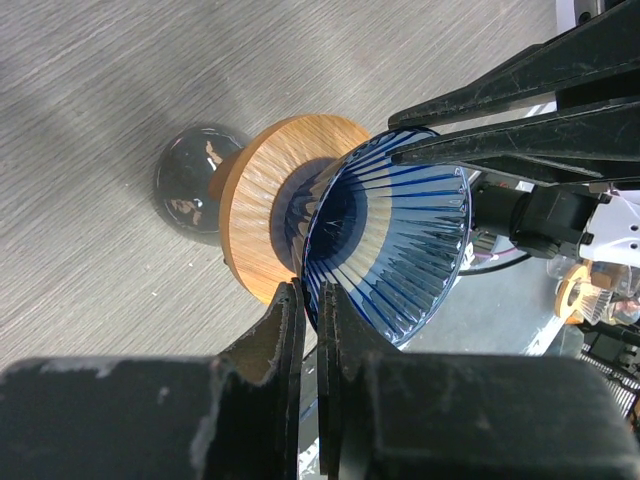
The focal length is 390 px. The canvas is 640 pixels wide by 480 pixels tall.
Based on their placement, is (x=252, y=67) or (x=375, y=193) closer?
(x=375, y=193)

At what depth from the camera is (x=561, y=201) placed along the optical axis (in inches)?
16.90

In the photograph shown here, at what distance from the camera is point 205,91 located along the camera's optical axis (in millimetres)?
282

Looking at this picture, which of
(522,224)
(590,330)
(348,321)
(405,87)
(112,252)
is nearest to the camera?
(348,321)

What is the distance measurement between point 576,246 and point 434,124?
35.5cm

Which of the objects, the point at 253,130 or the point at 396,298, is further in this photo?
the point at 253,130

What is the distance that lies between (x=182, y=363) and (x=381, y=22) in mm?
398

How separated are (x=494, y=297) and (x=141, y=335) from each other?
56.2 centimetres

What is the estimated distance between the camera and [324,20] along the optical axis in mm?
325

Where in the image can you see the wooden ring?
[264, 209]

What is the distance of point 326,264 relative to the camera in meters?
0.201

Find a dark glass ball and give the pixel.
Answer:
[196, 184]

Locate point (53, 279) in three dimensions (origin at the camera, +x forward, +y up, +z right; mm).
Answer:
(254, -24, -175)

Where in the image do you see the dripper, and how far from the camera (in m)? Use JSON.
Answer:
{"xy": [400, 230], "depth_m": 0.202}

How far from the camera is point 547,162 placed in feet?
0.444

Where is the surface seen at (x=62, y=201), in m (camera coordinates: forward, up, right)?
(0.246, 0.026, -0.163)

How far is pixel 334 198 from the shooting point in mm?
195

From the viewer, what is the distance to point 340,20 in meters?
0.335

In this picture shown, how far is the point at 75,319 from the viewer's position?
26.9 centimetres

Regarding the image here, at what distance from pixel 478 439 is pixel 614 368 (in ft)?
13.952
